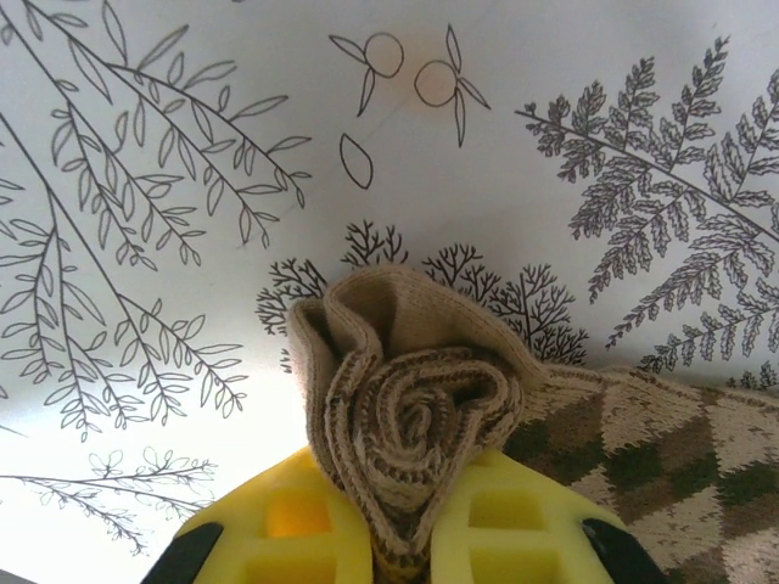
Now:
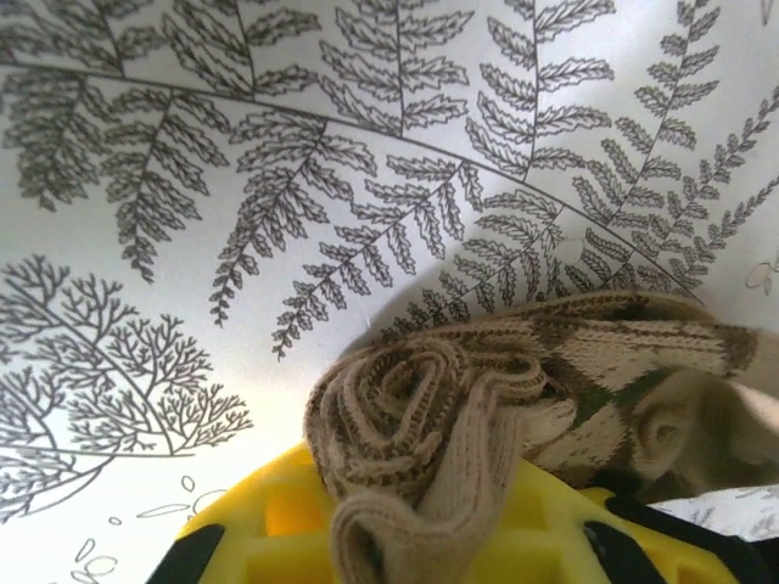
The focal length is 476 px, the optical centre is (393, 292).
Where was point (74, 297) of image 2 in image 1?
[544, 298]
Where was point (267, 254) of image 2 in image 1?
[667, 308]
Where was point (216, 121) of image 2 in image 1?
[698, 212]
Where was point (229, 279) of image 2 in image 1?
[635, 317]
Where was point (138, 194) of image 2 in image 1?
[626, 243]
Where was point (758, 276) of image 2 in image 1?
out of view
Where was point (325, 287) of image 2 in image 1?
[686, 345]
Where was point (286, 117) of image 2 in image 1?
[739, 221]
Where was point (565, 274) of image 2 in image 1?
out of view
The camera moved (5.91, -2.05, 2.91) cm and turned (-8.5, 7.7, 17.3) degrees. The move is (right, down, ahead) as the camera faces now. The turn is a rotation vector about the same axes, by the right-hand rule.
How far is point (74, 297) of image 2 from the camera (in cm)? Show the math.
Match in image 1: (544, 298)
Lens distortion: small
With the camera's turn undone = (544, 298) rotated by (8.5, -7.7, -17.3) degrees = (463, 194)
Disparity in x = 463 − 74 = 389 px
Pixels from centre = 463 − 393 = 70 px
Depth = (focal length × move right − pixels from centre × move ahead) / disparity = (476 × 5.91 − 70 × 2.91) / 389 = (2813.16 − 203.7) / 389 = 2609.46 / 389 = 6.7 cm
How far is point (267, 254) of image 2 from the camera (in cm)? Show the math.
Match in image 1: (667, 308)
Lens distortion: small
With the camera's turn undone = (667, 308) rotated by (8.5, -7.7, -17.3) degrees = (575, 170)
Disparity in x = 575 − 267 = 308 px
Pixels from centre = 575 − 393 = 182 px
Depth = (focal length × move right − pixels from centre × move ahead) / disparity = (476 × 5.91 − 182 × 2.91) / 308 = (2813.16 − 529.62) / 308 = 2283.54 / 308 = 7.4 cm
